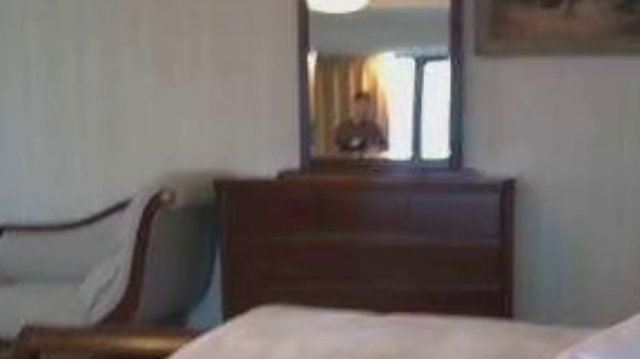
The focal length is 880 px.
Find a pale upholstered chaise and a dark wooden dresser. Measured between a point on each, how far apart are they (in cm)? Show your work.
Pale upholstered chaise: pixel (130, 262), depth ≈ 305.8 cm
Dark wooden dresser: pixel (340, 239), depth ≈ 323.4 cm
Difference across the image ≈ 71.4 cm
Depth difference = 323.4 - 305.8 = 17.6 cm
Straight-line distance = √(difference across the image² + depth difference²) = √(71.4² + 17.6²) = 73.5 cm
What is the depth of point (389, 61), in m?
3.536
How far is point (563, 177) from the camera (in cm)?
355.7
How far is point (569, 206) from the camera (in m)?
3.570
